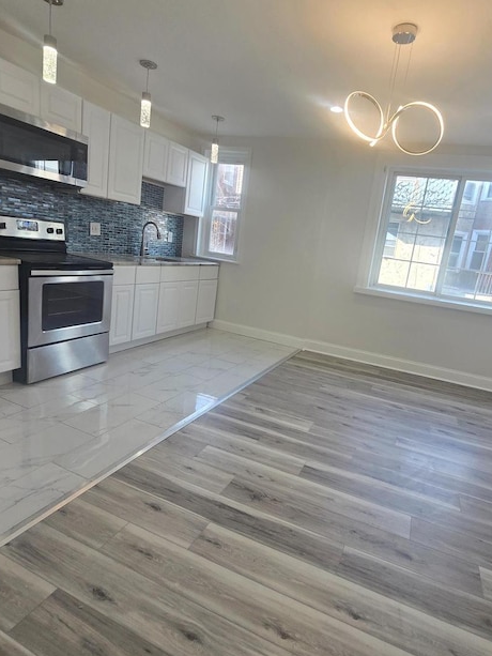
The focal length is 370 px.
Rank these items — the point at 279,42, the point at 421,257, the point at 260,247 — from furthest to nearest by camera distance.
1. the point at 260,247
2. the point at 421,257
3. the point at 279,42

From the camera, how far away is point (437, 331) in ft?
13.1

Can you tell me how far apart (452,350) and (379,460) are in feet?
7.60

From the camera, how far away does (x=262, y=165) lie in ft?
15.1

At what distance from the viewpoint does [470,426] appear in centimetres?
290

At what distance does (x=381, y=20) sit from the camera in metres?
1.96

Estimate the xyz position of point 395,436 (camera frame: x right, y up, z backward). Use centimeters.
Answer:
(111, -80, -261)

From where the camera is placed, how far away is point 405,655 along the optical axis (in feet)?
3.85

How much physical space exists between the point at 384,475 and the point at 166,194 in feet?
13.4

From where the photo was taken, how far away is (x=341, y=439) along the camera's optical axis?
2510 millimetres

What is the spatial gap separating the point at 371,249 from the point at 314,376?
1.70 meters

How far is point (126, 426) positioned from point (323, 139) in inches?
148

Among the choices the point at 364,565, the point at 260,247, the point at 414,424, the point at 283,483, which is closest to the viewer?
the point at 364,565

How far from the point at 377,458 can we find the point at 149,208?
381cm

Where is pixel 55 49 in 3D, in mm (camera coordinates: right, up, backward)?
(-1081, 1597, -2222)

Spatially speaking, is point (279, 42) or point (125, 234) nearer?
point (279, 42)

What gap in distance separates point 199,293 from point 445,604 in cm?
398

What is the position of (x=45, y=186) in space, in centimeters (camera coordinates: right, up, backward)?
(-170, 121, -333)

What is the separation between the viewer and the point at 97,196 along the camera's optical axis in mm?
3591

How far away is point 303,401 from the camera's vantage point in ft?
10.1

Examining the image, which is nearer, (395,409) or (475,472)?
(475,472)

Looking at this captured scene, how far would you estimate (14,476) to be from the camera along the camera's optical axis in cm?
191

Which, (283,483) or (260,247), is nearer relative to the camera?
(283,483)
